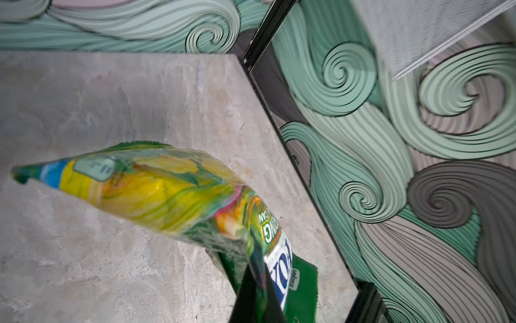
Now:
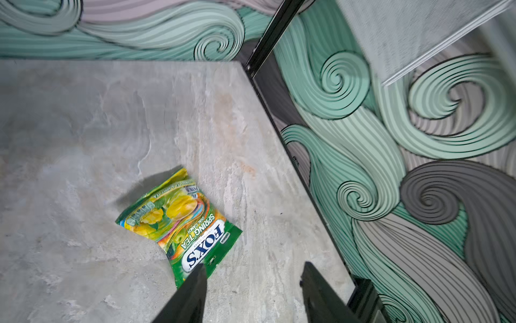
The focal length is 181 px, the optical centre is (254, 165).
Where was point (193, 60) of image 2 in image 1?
[184, 52]
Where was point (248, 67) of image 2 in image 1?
[245, 60]
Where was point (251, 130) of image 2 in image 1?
[249, 129]
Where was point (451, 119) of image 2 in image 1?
[466, 115]
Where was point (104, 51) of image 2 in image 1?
[83, 41]
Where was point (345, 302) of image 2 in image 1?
[348, 308]
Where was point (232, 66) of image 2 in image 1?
[227, 60]
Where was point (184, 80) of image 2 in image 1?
[175, 74]
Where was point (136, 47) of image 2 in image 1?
[120, 37]
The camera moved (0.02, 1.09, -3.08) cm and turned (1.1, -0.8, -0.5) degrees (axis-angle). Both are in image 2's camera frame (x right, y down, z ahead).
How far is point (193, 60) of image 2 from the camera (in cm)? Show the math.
In image 1: (184, 52)
Lens distortion: small, but non-square pixels can throw off triangulation
Estimated depth ≈ 49.2 cm
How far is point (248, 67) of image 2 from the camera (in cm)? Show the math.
In image 1: (245, 60)
Lens distortion: small, but non-square pixels can throw off triangulation
Estimated depth ≈ 61.1 cm
